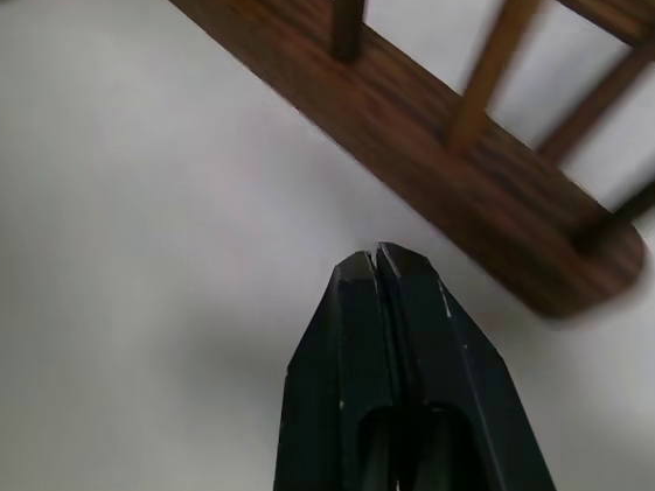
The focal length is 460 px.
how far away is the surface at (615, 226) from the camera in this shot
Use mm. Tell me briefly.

In camera coordinates, the surface at (615, 226) has a depth of 92 mm.

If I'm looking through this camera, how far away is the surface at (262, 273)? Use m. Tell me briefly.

Looking through the camera, the surface at (262, 273) is about 0.114 m away.

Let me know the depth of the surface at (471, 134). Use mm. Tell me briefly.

The surface at (471, 134) appears at a camera distance of 106 mm.

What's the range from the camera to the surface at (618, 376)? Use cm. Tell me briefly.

Measured from the camera, the surface at (618, 376) is 10.6 cm away.

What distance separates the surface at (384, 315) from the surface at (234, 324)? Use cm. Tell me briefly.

The surface at (234, 324) lies at a distance from the surface at (384, 315) of about 4.5 cm.

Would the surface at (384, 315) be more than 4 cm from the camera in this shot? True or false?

True

